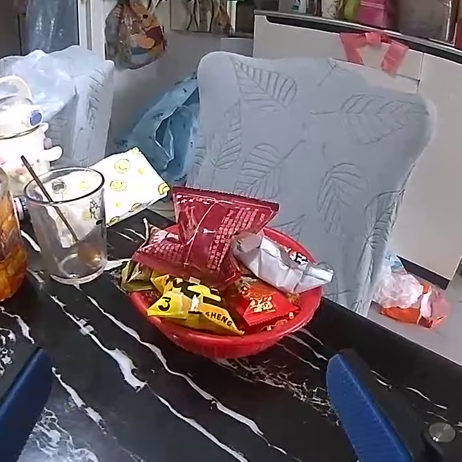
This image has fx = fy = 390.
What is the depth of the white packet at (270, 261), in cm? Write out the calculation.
True size ≈ 8.4 cm
Edges: (233, 241), (318, 287)
Size in pixels = √((318 - 233)² + (287 - 241)²) = 97 px
Depth = focal length · true size / size in pixels = 390 · 8.4 / 97 = 33.8 cm
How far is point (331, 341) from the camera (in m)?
0.360
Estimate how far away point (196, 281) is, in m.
0.311
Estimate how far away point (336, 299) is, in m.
0.622
